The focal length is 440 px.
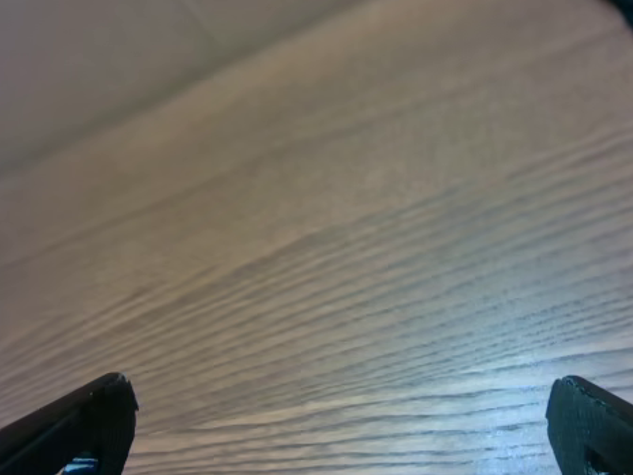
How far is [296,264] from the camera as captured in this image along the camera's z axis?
324 millimetres

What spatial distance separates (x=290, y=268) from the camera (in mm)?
324

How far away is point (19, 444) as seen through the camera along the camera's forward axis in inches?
2.57

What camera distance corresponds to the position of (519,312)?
23.7 cm

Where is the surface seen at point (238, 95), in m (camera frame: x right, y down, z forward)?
(-0.080, -0.147, 0.463)

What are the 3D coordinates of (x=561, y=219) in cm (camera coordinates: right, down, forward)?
(14.4, -1.0, 25.0)

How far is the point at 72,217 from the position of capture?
492 millimetres

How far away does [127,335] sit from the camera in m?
0.367

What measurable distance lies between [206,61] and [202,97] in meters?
0.047

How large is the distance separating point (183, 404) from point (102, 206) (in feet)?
0.853

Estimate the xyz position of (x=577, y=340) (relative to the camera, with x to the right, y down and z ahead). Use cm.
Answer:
(13.4, 5.3, 21.7)

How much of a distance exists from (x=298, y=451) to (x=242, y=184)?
224mm

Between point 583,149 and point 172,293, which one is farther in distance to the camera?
point 172,293

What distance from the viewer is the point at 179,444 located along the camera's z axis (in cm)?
29.6

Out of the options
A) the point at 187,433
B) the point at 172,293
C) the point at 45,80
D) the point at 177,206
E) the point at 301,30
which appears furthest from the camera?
the point at 45,80

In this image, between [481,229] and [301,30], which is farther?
[301,30]

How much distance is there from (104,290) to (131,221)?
0.072 metres

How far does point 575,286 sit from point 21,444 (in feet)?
0.805

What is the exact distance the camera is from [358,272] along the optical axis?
0.296 metres

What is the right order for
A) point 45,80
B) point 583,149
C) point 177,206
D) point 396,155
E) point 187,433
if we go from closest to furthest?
1. point 583,149
2. point 187,433
3. point 396,155
4. point 177,206
5. point 45,80

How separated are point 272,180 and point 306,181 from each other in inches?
1.36

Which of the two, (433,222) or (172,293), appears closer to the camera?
(433,222)

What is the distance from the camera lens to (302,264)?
320 millimetres
